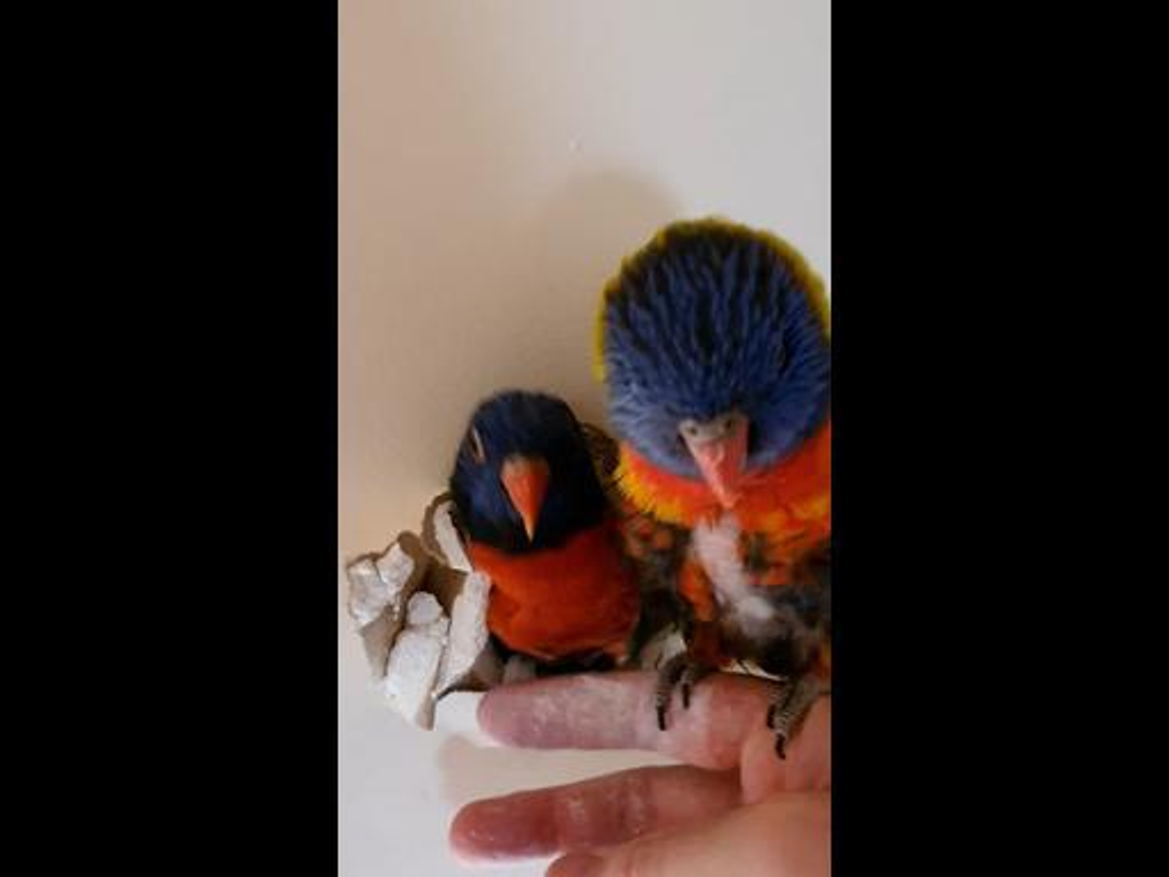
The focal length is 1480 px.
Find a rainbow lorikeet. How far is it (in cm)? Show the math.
Pixel: (729, 448)
Edge pixels: (697, 224), (779, 750)
Apparent span = sqrt((779 - 697)^2 + (750 - 224)^2) = 532 px
Actual span ≈ 13.0 cm
Depth = focal length * actual span / apparent span = 1480 * 13.0 / 532 = 36.2 cm
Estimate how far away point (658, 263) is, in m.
0.360
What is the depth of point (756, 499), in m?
0.370
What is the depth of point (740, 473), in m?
0.364
